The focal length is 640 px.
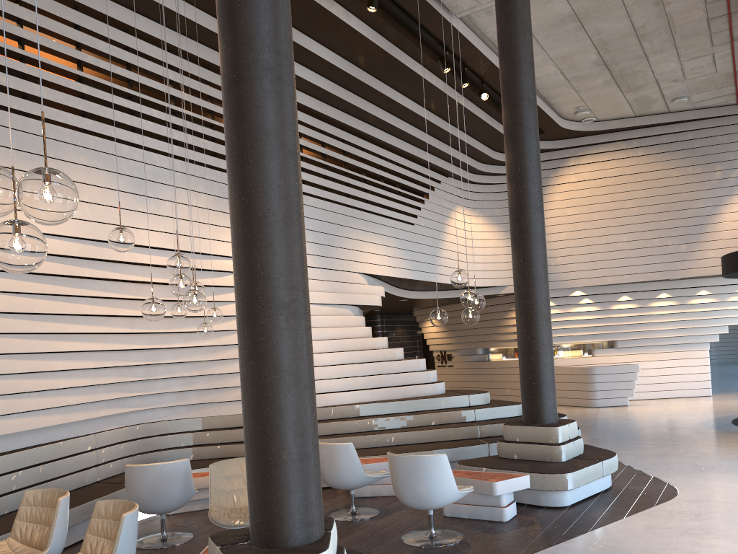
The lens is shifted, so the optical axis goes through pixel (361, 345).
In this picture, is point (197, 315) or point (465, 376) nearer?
point (197, 315)

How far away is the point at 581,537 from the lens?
5149 mm

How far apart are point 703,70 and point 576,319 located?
223 inches

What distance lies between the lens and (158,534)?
19.8ft

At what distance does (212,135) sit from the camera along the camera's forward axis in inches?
304

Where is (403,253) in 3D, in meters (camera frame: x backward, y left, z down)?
(-11.71, -0.78, -1.70)

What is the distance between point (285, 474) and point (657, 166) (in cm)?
1326

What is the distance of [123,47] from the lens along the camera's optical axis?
6.85 metres

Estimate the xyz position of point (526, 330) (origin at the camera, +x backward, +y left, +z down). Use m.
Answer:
(-6.84, -1.77, -0.17)

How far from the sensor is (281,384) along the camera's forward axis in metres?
3.06

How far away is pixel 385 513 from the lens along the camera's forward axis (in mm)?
6292

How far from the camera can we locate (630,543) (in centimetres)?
491

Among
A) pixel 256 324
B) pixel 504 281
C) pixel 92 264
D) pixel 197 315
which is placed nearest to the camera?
pixel 256 324

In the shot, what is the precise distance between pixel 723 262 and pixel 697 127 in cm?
438

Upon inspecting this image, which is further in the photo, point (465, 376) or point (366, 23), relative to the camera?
point (465, 376)

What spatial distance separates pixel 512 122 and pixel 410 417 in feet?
12.5

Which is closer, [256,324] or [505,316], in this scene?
[256,324]

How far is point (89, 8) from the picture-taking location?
20.9 feet

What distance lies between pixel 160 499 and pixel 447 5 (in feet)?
22.8

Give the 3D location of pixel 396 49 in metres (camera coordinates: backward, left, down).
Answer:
(-9.13, -0.50, -4.26)

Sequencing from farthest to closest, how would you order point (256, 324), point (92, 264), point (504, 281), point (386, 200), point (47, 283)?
point (504, 281) > point (386, 200) > point (92, 264) > point (47, 283) > point (256, 324)

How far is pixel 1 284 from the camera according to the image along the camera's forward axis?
218 inches

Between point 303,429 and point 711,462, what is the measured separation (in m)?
6.49
